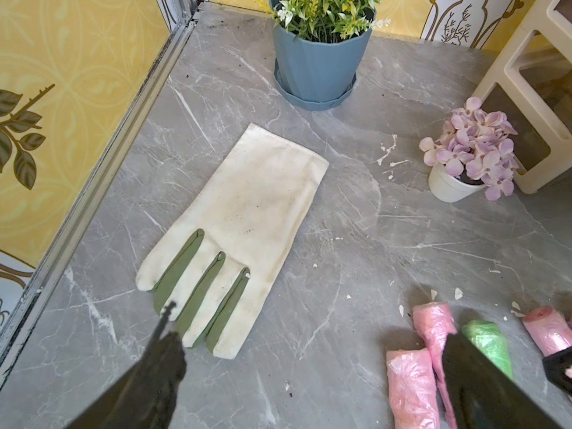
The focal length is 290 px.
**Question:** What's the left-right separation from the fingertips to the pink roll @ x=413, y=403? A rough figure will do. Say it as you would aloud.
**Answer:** Right nine centimetres.

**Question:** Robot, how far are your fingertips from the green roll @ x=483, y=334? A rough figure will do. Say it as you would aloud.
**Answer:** Twenty-eight centimetres.

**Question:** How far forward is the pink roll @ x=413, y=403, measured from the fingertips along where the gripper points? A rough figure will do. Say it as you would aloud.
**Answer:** Nine centimetres.

